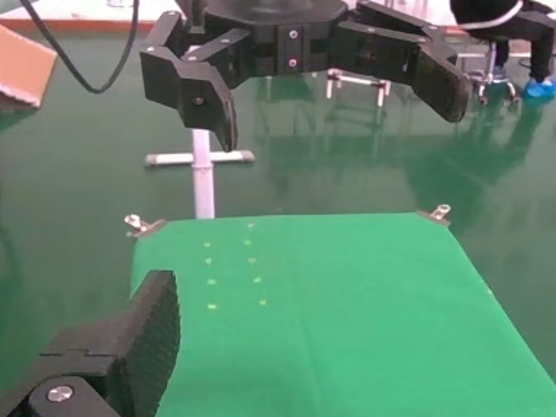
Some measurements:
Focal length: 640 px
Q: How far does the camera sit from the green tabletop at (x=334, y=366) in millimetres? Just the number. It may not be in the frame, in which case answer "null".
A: 891
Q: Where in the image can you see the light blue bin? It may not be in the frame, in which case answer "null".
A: null
